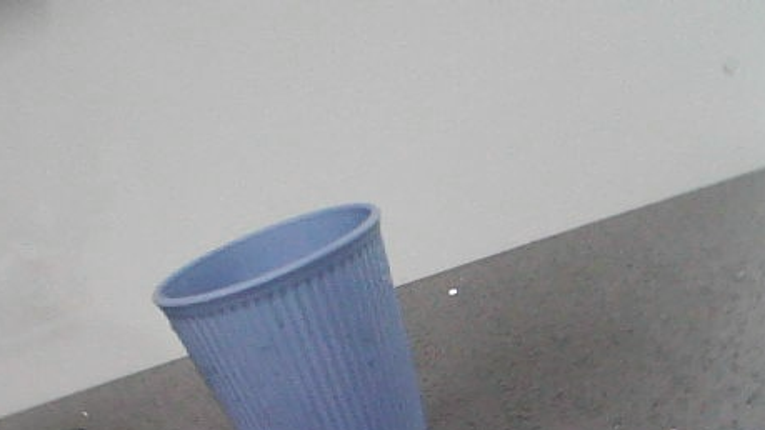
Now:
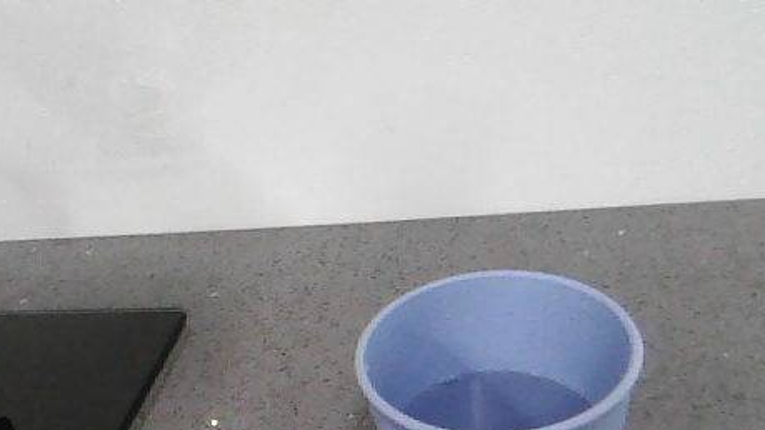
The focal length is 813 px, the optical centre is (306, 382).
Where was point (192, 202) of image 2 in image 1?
[92, 356]
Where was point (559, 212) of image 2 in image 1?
[409, 281]
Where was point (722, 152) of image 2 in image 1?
[524, 195]
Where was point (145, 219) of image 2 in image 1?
[54, 383]
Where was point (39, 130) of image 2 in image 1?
out of view
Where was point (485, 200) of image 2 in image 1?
hidden
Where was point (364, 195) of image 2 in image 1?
hidden
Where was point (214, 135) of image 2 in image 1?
[98, 289]
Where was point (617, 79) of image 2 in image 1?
[416, 156]
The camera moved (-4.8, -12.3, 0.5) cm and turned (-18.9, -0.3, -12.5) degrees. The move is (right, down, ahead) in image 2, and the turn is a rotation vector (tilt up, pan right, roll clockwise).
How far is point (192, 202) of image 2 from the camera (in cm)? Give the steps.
Same point in image 1: (92, 356)
Lens distortion: small
With the camera's turn undone = (92, 356) rotated by (18.9, 0.3, 12.5) degrees = (122, 26)
Parallax in y = 26 - 202 = -176 px
Pixels from centre = 26 - 382 = -356 px
Depth = (focal length * move down - pixels from centre * move ahead) / parallax = (813 * (-12.3) - (-356) * 0.5) / (-176) = (-9999.9 - (-178)) / (-176) = -9821.9 / (-176) = 55.8 cm
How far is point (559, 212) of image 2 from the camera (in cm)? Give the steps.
Same point in image 1: (409, 281)
Lens distortion: small
With the camera's turn undone = (409, 281) rotated by (18.9, 0.3, 12.5) degrees = (476, 17)
Parallax in y = 17 - 212 = -195 px
Pixels from centre = 17 - 382 = -365 px
Depth = (focal length * move down - pixels from centre * move ahead) / parallax = (813 * (-12.3) - (-365) * 0.5) / (-195) = (-9999.9 - (-182.5)) / (-195) = -9817.4 / (-195) = 50.3 cm
